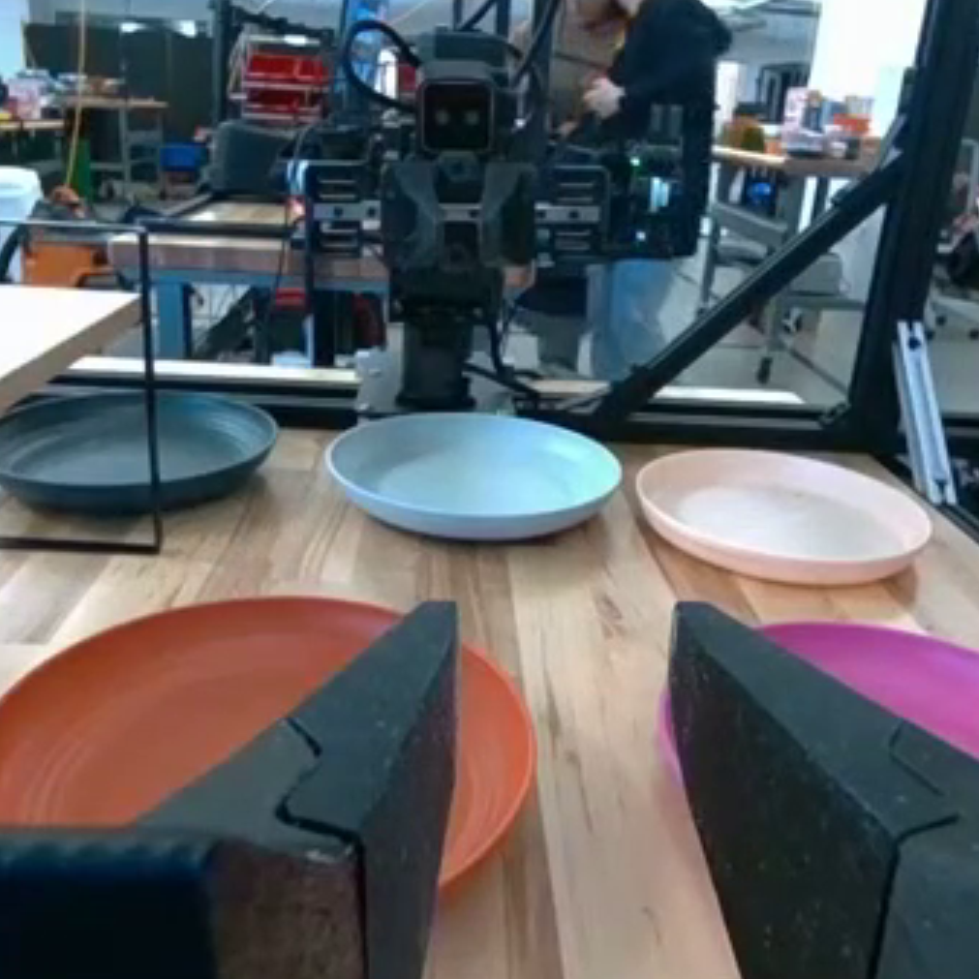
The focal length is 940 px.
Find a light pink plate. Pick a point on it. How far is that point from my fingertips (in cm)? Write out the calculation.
Where the fingertips would meet: at (578, 645), depth ≈ 11.0 cm
Light pink plate: at (771, 515), depth ≈ 64.1 cm
Ahead = object depth - fingertip depth = 64.1 - 11.0 = 53.1 cm
Right of the fingertips ≈ 18.1 cm
Down from the fingertips ≈ 0.4 cm
Distance = sqrt(ahead^2 + right^2 + down^2) = sqrt(53.1^2 + 18.1^2 + 0.4^2) = 56.1 cm
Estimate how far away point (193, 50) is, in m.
4.777
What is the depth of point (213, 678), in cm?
40.2
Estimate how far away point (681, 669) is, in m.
0.099
